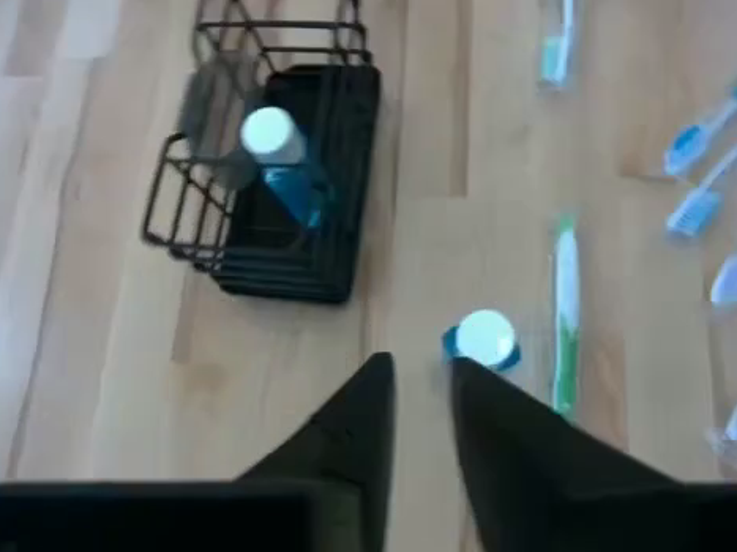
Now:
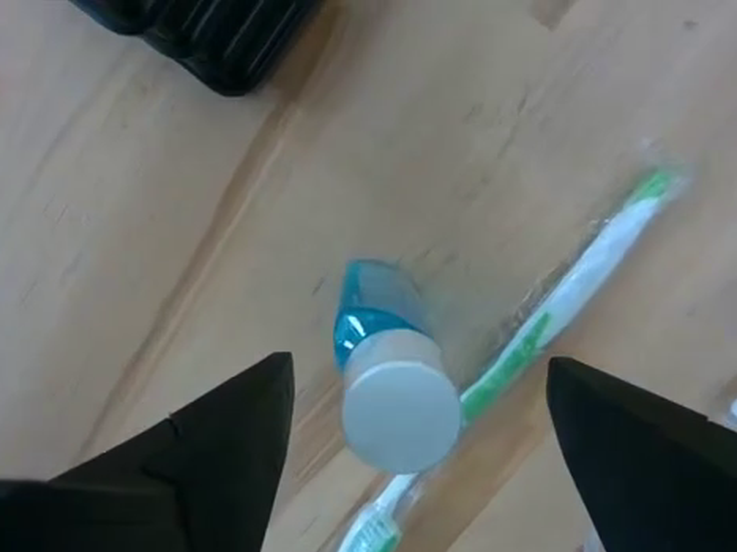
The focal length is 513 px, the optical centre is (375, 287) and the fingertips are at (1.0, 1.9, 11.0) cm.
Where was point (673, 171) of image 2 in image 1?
[568, 212]
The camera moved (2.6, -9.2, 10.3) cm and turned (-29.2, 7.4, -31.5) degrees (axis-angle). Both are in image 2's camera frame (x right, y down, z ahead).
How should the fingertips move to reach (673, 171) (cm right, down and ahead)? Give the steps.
In image 1: (568, 212)
Lens distortion: small
Without the rotation = (568, 212) rotated by (29.2, -7.4, 31.5) degrees = (610, 44)
Disparity in y = 44 − 171 = -127 px
Pixels from centre = 44 − 287 = -243 px
Depth = (focal length × move down − pixels from centre × move ahead) ÷ disparity = (513 × (-9.2) − (-243) × 10.3) ÷ (-127) = (-4719.6 − (-2502.9)) ÷ (-127) = -2216.7 ÷ (-127) = 17.5 cm
Right of the camera = (x − centre x) × depth ÷ focal length = (673 − 375) × 17.5 ÷ 513 = 10.2 cm
Down from the camera = (y − centre y) × depth ÷ focal length = (171 − 287) × 17.5 ÷ 513 = -4.0 cm
From the fingertips = (right, down, depth) − fingertips = (10.2, -4.0, 17.5) − (1.0, 1.9, 11.0) = (9.2, -5.9, 6.5) cm
Is that point where the fingertips would close? no
